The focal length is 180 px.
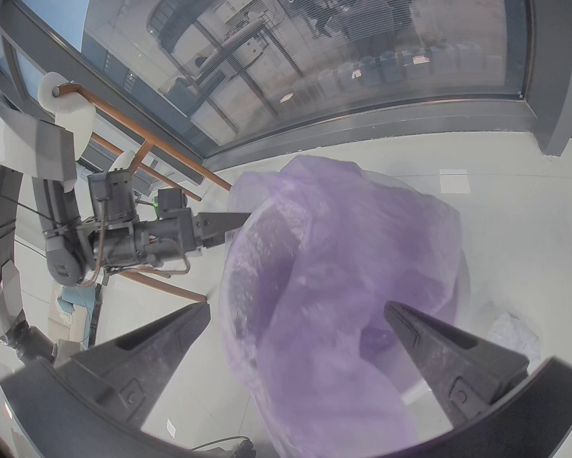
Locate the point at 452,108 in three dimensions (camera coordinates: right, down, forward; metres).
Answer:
(0.418, -0.297, 0.298)

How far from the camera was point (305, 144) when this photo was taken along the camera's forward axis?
0.597 metres

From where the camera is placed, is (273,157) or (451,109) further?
(273,157)

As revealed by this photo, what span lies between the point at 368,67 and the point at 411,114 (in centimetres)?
17.4

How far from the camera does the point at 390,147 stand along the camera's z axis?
0.413m

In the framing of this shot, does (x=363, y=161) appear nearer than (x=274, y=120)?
Yes

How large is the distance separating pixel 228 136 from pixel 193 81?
1.055 ft

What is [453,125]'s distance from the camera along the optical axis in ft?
1.041

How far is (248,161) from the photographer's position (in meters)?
0.802

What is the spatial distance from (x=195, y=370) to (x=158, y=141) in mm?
744

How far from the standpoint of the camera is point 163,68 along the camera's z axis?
481mm

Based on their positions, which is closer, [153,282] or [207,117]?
[153,282]

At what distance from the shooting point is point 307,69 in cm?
42.6

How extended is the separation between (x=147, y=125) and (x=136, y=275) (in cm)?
76.7

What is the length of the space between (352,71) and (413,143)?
0.264 metres

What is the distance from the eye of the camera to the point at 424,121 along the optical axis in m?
0.361

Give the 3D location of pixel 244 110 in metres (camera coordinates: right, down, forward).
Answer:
(-0.174, -0.475, 0.659)

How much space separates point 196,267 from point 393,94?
938 mm

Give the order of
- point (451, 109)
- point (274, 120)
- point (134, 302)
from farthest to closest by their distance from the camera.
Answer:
point (134, 302)
point (274, 120)
point (451, 109)

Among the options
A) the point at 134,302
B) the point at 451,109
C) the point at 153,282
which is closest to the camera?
the point at 451,109

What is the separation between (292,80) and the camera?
476 mm

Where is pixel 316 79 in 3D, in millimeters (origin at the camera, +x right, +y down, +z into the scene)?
(88, -449, 451)

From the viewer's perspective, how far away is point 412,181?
35.5 centimetres
